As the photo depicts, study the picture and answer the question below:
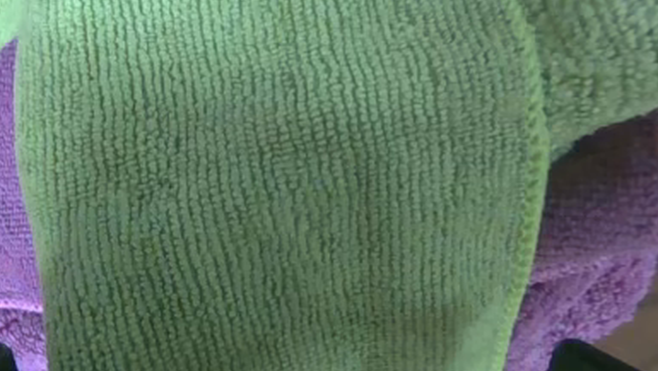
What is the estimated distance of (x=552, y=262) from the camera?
0.398 ft

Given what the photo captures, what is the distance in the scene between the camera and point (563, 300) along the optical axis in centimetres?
14.1

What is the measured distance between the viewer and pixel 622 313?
6.32 inches

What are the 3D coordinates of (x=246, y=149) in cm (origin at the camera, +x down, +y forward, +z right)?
(-0.6, 8.9, -1.3)

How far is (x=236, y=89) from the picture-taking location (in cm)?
8.9

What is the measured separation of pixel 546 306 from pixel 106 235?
0.343 feet

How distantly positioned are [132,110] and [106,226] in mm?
19

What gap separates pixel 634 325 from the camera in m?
0.178

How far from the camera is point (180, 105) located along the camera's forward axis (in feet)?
0.289

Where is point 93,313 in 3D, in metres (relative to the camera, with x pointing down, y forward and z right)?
(0.021, 0.087, -0.038)

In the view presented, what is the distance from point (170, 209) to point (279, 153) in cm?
2.0

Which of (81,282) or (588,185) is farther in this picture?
(588,185)

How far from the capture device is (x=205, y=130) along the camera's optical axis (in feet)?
0.290

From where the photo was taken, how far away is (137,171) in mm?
88

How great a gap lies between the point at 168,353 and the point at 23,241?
8.5 cm

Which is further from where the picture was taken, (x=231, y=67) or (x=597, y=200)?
(x=597, y=200)

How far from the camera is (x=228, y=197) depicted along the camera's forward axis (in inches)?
3.48

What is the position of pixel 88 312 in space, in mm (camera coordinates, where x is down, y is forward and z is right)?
(21, 87, -39)

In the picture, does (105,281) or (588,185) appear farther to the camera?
(588,185)

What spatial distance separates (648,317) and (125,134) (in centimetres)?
16.6
